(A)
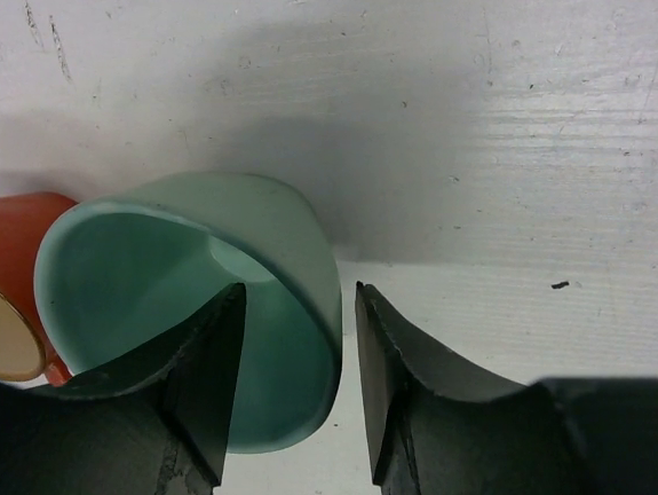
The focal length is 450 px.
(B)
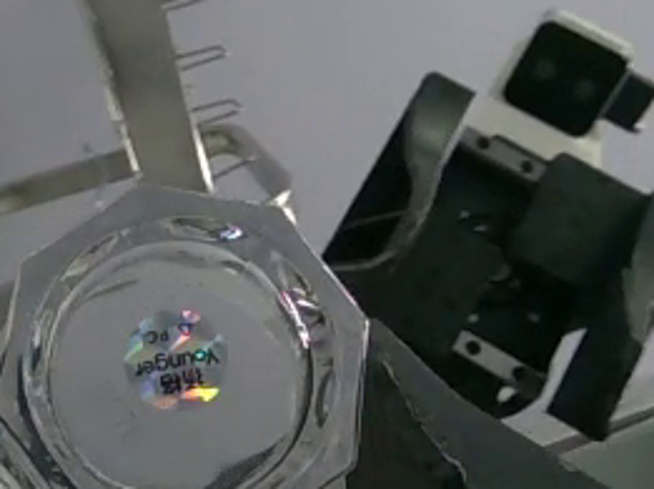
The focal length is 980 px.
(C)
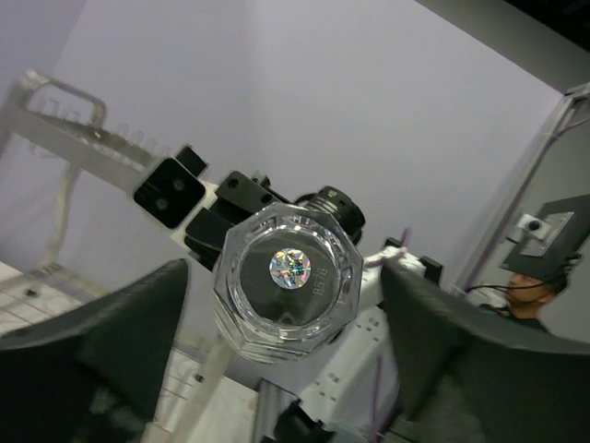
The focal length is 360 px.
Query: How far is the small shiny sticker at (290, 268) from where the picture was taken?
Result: About 5.3 inches.
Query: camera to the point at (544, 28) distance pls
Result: About 90.8 inches.
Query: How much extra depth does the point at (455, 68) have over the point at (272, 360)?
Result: About 25.7 inches.
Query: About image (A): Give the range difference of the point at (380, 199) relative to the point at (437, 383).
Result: About 3.0 inches.
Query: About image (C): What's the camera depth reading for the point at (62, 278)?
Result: About 28.6 inches.
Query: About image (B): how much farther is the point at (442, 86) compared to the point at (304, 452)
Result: About 10.8 inches.
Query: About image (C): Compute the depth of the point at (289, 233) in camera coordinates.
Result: About 5.4 inches.
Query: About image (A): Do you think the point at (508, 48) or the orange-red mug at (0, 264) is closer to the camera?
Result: The point at (508, 48).
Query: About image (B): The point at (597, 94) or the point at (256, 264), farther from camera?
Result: The point at (597, 94).
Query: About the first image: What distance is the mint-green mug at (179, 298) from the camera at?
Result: About 6.3 inches.
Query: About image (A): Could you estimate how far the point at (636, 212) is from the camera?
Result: About 5.2 inches.
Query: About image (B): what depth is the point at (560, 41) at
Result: About 16.7 inches.
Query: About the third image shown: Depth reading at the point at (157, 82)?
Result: About 30.6 inches.
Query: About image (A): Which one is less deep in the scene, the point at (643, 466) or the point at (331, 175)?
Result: The point at (643, 466).
